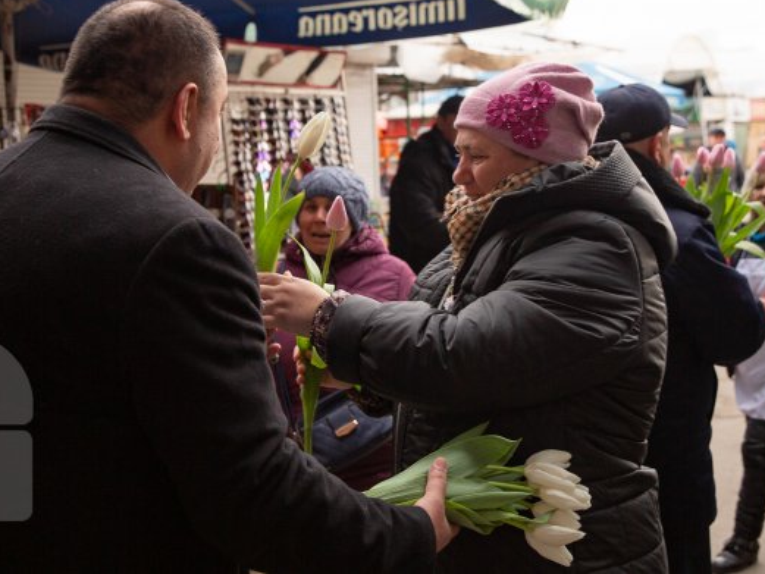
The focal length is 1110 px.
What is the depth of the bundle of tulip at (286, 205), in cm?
250.6
